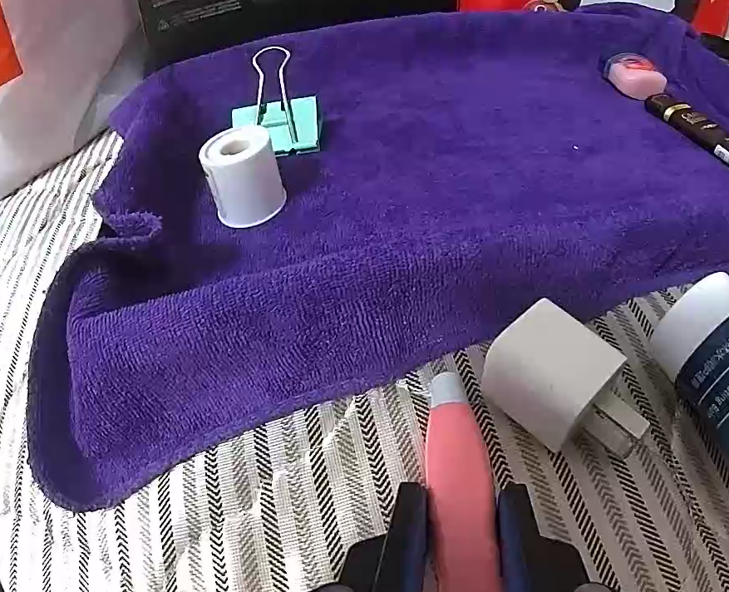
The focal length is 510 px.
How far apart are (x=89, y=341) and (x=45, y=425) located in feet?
0.100

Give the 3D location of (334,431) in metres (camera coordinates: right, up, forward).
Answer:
(-0.009, -0.037, 0.140)

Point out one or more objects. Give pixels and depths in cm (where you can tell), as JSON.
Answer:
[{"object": "purple towel", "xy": [386, 242]}, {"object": "pink tube", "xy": [469, 541], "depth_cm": 10.0}]

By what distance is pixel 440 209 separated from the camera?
0.630ft

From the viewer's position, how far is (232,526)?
12.3cm

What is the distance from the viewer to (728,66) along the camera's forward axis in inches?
9.16

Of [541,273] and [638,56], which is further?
[638,56]

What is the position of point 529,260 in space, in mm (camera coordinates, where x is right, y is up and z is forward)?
(44, 10, 133)

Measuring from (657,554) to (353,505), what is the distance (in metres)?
0.081

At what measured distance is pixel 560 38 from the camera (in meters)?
0.278

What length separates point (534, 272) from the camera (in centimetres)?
13.5

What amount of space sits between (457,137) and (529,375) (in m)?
0.144

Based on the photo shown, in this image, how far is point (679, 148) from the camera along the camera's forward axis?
217mm

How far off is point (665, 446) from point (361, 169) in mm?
161

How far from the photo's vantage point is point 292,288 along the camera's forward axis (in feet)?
0.420

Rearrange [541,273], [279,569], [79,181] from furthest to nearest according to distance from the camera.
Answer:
[79,181]
[541,273]
[279,569]

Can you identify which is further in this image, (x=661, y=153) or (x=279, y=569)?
(x=661, y=153)

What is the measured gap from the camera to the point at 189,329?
12.7 cm
